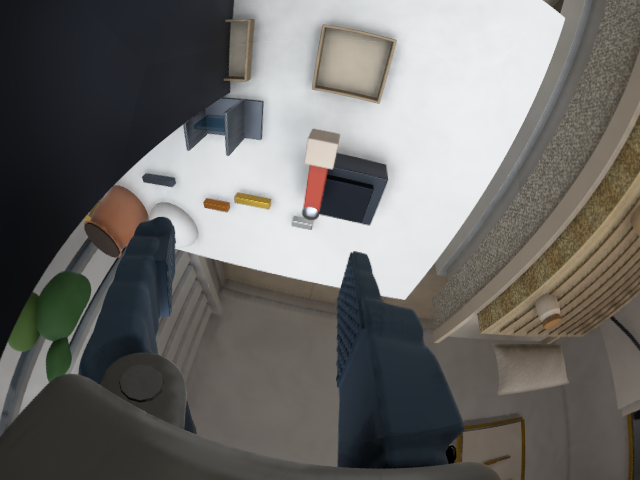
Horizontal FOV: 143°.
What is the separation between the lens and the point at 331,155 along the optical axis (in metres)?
0.27

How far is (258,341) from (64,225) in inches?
77.35

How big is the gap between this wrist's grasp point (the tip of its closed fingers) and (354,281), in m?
0.04

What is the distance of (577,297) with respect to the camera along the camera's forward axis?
51.7 cm

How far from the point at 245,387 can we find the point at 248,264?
4.783 ft

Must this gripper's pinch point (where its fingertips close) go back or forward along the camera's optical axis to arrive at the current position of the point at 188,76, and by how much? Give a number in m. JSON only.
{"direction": "forward", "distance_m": 0.069}

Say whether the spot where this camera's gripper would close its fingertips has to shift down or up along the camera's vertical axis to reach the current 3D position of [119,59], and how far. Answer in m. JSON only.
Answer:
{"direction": "up", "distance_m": 0.155}

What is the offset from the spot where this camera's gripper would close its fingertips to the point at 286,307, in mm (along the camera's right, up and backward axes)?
(-298, -554, -1976)

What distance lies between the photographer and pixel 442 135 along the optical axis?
0.33m

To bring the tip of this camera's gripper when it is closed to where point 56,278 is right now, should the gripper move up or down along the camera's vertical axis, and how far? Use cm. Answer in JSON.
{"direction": "down", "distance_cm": 5.9}

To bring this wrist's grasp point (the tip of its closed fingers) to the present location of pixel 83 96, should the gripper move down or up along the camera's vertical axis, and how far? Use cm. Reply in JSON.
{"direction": "up", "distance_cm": 11.6}

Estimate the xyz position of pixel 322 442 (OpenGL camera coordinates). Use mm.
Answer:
(18, -1431, -1419)

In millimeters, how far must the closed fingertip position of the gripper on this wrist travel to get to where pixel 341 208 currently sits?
253

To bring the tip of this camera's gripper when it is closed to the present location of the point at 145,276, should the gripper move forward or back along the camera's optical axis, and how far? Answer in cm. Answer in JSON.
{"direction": "back", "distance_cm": 7.1}

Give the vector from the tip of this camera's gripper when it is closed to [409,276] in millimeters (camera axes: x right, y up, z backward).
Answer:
(199, -66, -434)

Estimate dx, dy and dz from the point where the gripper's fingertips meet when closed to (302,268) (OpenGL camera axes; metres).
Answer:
(-0.055, -0.048, -0.469)

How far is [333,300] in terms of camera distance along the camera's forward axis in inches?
84.24

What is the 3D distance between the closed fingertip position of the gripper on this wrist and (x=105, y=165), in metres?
0.20

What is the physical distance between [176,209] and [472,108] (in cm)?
59.6

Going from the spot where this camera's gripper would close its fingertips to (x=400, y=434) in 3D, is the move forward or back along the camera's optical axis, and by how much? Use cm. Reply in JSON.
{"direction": "back", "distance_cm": 10.6}
